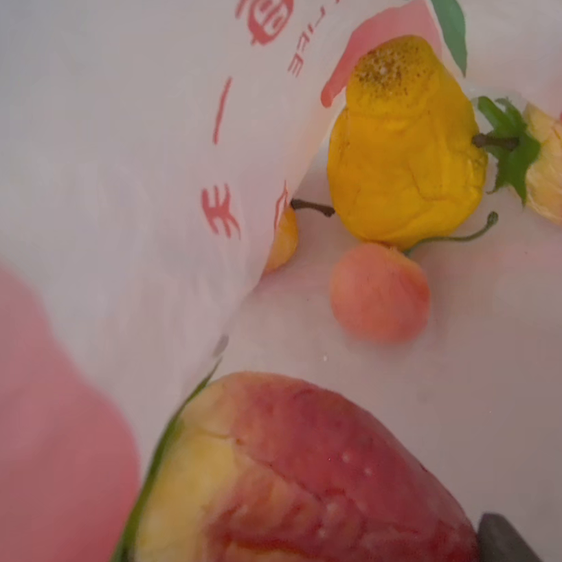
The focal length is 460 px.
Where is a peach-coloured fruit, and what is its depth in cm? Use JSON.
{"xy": [308, 555], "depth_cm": 7.0}
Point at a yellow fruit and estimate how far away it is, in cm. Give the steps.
Position in the image: (405, 157)
Opposite edges: (374, 49), (425, 237)
Apparent size = √((425 - 374)² + (237 - 49)²) = 195 px
Real size ≈ 7.0 cm
Depth = focal length × real size / apparent size = 460 × 7.0 / 195 = 16.5 cm
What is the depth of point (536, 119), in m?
0.169
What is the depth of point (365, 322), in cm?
18.4
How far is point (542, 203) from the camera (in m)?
0.182
